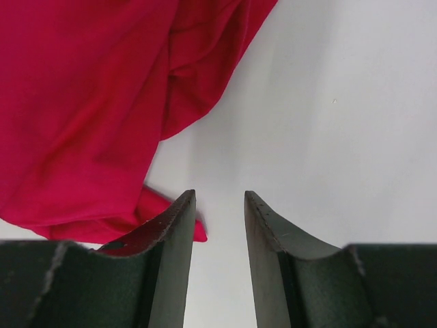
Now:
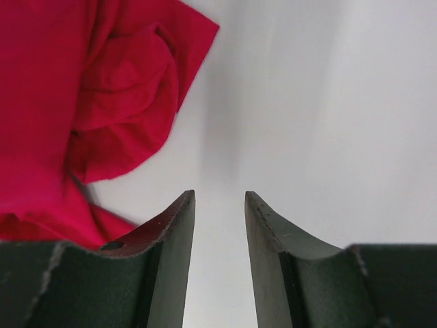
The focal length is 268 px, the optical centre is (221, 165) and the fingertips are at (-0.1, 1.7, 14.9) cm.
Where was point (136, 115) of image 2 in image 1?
[190, 66]
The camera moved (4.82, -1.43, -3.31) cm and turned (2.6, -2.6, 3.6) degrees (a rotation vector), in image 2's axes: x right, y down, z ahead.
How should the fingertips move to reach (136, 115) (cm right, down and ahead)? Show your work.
Match in image 1: (190, 66)
Lens distortion: small
Without the rotation = (190, 66) rotated by (-2.6, 2.6, -3.6) degrees = (197, 82)
Shift in x = 197 − 136 = 61 px
Pixels from centre = 197 − 221 = -24 px
Depth = (focal length × move right − pixels from centre × move ahead) ÷ shift = (268 × 4.82 − (-24) × (-3.31)) ÷ 61 = (1291.76 − 79.44) ÷ 61 = 1212.32 ÷ 61 = 19.9 cm
Right of the camera = (x − centre x) × depth ÷ focal length = (136 − 221) × 19.9 ÷ 268 = -6.3 cm
Down from the camera = (y − centre y) × depth ÷ focal length = (115 − 165) × 19.9 ÷ 268 = -3.7 cm
Offset = (right, down, depth) − fingertips = (-6.3, -3.7, 19.9) − (-0.1, 1.7, 14.9) = (-6.2, -5.4, 5.0) cm
Is that point where the fingertips would close? no
